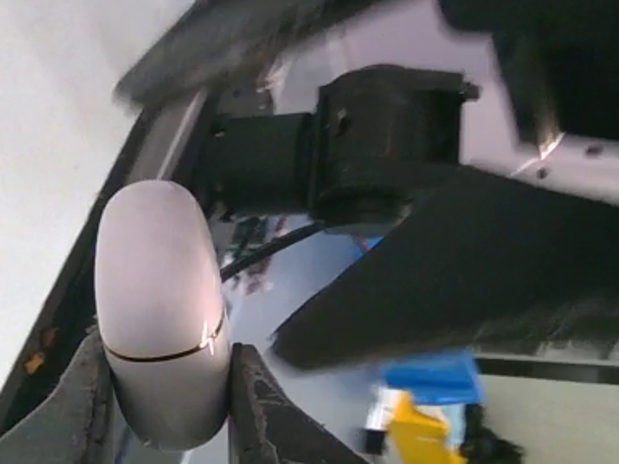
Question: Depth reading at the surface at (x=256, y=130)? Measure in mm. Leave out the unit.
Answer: 418

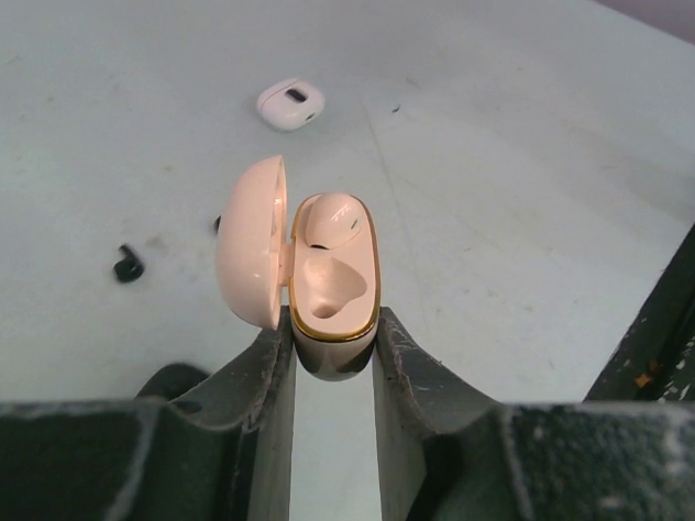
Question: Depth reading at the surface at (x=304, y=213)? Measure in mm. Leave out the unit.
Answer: 128

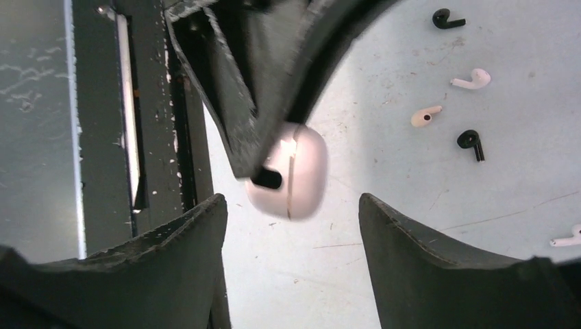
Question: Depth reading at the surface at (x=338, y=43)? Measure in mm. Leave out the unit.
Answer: 136

